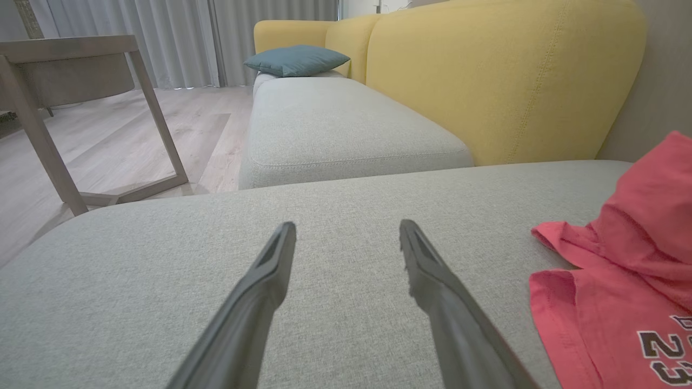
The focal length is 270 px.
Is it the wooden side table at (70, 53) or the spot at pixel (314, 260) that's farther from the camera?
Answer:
As for the wooden side table at (70, 53) and the spot at pixel (314, 260), the farther away is the wooden side table at (70, 53).
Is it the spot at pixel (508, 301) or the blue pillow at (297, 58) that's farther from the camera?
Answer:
As for the spot at pixel (508, 301) and the blue pillow at (297, 58), the farther away is the blue pillow at (297, 58).
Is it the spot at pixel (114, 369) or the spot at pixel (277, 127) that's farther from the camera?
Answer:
As for the spot at pixel (114, 369) and the spot at pixel (277, 127), the farther away is the spot at pixel (277, 127).
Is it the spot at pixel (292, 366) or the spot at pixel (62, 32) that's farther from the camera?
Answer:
As for the spot at pixel (292, 366) and the spot at pixel (62, 32), the farther away is the spot at pixel (62, 32).
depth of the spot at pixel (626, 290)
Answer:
Seen from the camera, the spot at pixel (626, 290) lies at a depth of 184mm.
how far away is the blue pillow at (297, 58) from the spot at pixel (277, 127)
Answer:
The estimated distance from the blue pillow at (297, 58) to the spot at pixel (277, 127) is 1051mm.
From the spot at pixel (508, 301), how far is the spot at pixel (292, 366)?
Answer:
Straight-line distance, the spot at pixel (508, 301) to the spot at pixel (292, 366): 173mm.
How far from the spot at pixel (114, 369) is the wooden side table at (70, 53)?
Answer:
The distance of the wooden side table at (70, 53) from the spot at pixel (114, 369) is about 829mm.
